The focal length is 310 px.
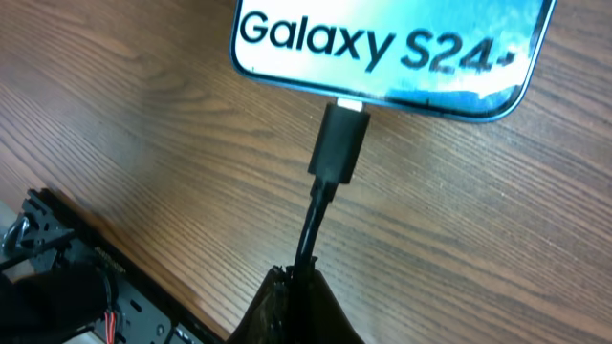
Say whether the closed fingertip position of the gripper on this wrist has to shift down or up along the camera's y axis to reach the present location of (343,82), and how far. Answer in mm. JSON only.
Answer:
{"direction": "up", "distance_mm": 58}

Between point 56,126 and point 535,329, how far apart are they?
0.528 meters

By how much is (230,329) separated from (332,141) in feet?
0.942

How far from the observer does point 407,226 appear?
0.251 m

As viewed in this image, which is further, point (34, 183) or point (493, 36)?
point (34, 183)

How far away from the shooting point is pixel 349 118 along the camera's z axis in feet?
0.269

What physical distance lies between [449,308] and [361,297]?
0.069m

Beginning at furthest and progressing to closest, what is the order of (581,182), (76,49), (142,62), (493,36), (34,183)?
(34,183), (76,49), (142,62), (581,182), (493,36)

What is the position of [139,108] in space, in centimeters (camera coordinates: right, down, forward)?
(-17.9, -6.8, 33.7)

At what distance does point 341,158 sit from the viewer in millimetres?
84

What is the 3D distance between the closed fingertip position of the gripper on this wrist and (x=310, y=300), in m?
0.024

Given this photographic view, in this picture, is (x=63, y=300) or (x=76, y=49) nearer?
(x=63, y=300)

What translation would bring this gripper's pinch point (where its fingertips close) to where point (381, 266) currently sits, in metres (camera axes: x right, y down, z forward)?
(0.065, 0.045, 0.163)

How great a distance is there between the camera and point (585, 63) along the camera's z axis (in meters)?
0.212

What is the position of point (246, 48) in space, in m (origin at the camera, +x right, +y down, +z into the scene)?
(-0.016, -0.034, 0.087)

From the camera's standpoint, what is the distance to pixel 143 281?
326 millimetres

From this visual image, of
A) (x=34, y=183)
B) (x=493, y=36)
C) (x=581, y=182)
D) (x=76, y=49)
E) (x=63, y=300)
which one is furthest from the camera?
(x=34, y=183)

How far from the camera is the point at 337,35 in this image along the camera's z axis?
0.260 feet

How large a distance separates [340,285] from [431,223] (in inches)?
3.67

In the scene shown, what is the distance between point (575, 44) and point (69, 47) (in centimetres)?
50.1

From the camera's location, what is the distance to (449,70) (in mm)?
72

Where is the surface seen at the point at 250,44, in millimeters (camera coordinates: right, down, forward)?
(-15, -35, 86)

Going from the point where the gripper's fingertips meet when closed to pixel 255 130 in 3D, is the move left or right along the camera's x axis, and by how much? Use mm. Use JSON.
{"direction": "left", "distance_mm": 44}

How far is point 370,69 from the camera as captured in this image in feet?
0.255

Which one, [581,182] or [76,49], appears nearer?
[581,182]

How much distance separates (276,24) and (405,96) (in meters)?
0.039

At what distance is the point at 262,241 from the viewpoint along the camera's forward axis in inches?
11.51
